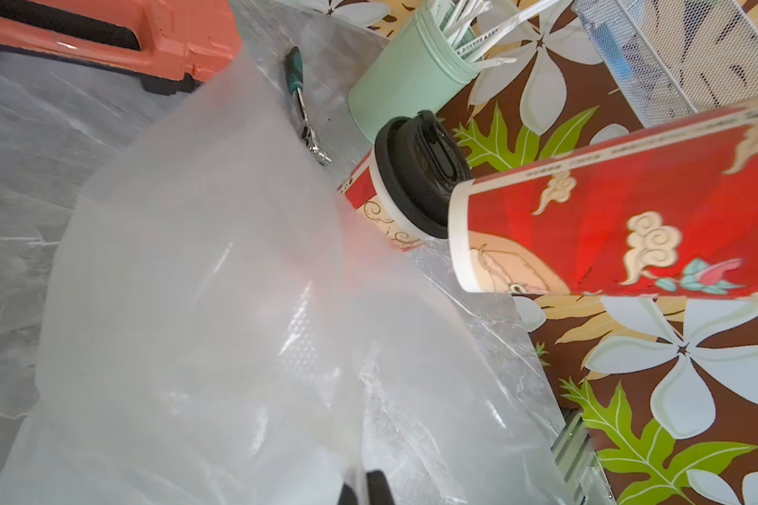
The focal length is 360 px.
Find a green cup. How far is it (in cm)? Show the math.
Pixel: (416, 74)
Edge pixels: (356, 124), (447, 42)
Span in the image = sqrt((447 - 356)^2 + (124 - 42)^2) = 122 px
Actual span ≈ 15.1 cm
Distance = focal length * actual span / span in the image = 360 * 15.1 / 122 = 44.6 cm
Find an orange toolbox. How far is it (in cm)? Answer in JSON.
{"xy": [149, 24], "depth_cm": 29.0}
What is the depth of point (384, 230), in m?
0.257
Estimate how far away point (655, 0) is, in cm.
49.1
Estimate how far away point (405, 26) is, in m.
0.440
